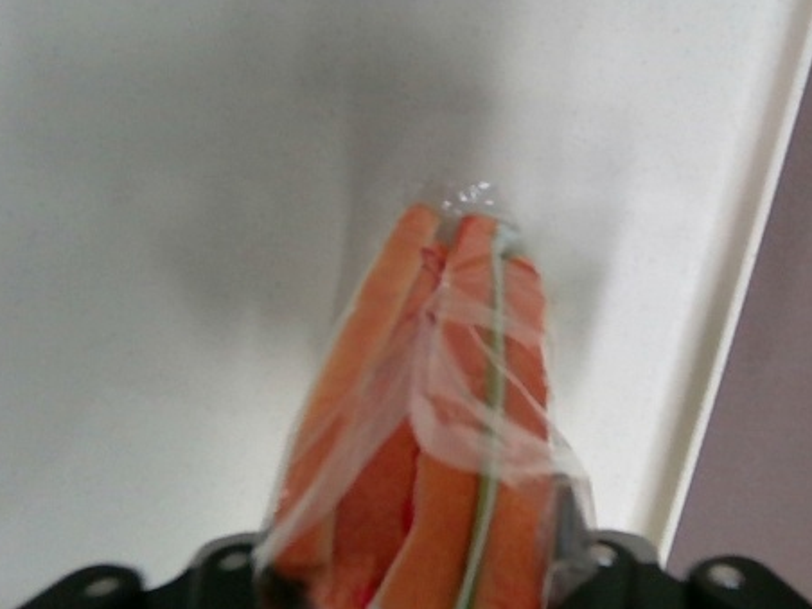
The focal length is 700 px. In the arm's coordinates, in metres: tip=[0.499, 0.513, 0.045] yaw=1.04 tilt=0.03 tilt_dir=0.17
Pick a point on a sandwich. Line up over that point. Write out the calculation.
Sandwich: at (442, 433)
Where the gripper would land: (448, 406)
Gap right in the image ≈ 0.003 m
Gap up in the image ≈ 0.028 m (measured in the arm's xy plane; from this camera angle, the point appears below the landing spot)
Image right, in the arm's axes = (cos(yaw), sin(yaw)) = (cos(1.04), sin(1.04)) = (0.506, 0.862)
Image up, in the arm's axes = (-sin(yaw), cos(yaw)) = (-0.862, 0.506)
Move = gap right * image right + gap up * image up = 0.003 * (0.506, 0.862) + 0.028 * (-0.862, 0.506) = (-0.023, 0.017) m
Target = tip + move = (0.499, 0.513) + (-0.023, 0.017) = (0.476, 0.530) m
Length of the move = sqrt((-0.023)^2 + 0.017^2) = 0.029 m
Lined up before the move (within 0.02 m)? 0.029 >= 0.02, so no
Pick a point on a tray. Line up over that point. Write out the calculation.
Tray: at (173, 90)
Where the gripper would land: (448, 406)
Gap right in the image ≈ -0.073 m
Gap up in the image ≈ 0.093 m
Image right, in the arm's axes = (cos(yaw), sin(yaw)) = (cos(1.04), sin(1.04)) = (0.506, 0.862)
Image up, in the arm's axes = (-sin(yaw), cos(yaw)) = (-0.862, 0.506)
Move = gap right * image right + gap up * image up = -0.073 * (0.506, 0.862) + 0.093 * (-0.862, 0.506) = (-0.117, -0.016) m
Target = tip + move = (0.499, 0.513) + (-0.117, -0.016) = (0.382, 0.497) m
Length of the move = sqrt((-0.117)^2 + (-0.016)^2) = 0.118 m
Lined up before the move (within 0.02 m)? 0.118 >= 0.02, so no
